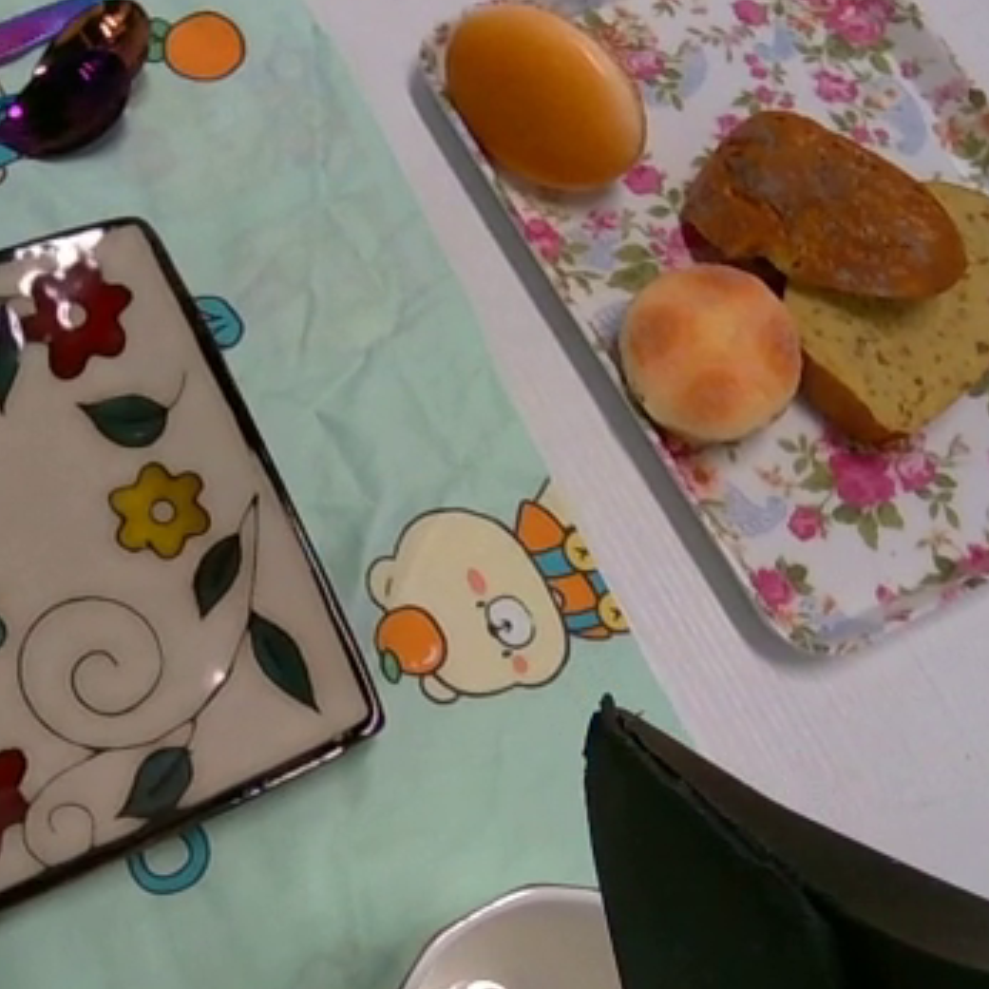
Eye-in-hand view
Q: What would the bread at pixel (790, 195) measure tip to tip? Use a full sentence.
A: The actual length of the bread at pixel (790, 195) is close to 9.7 cm.
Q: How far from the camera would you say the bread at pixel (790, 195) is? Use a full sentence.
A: The distance between the camera and the bread at pixel (790, 195) comes out to 40.3 cm.
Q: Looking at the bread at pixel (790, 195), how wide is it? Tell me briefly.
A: For the bread at pixel (790, 195), the width is 5.3 cm.
